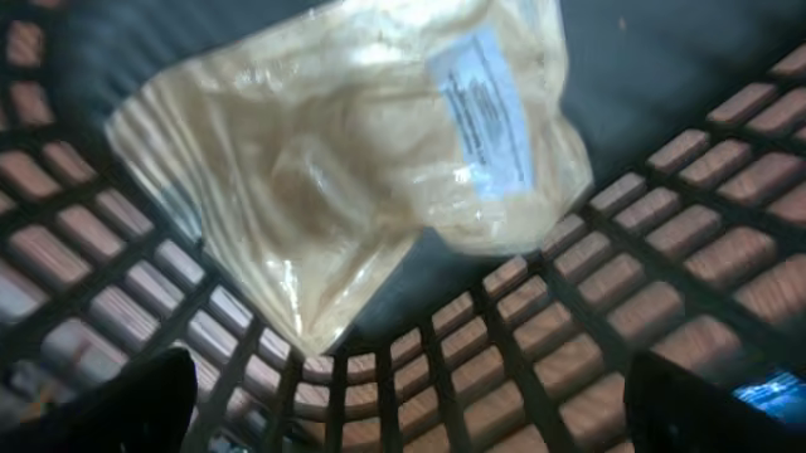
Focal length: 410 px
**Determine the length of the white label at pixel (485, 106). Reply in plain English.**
75 mm, roughly.

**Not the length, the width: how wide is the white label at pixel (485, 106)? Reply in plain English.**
31 mm

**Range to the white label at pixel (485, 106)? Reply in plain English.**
It's 182 mm away.

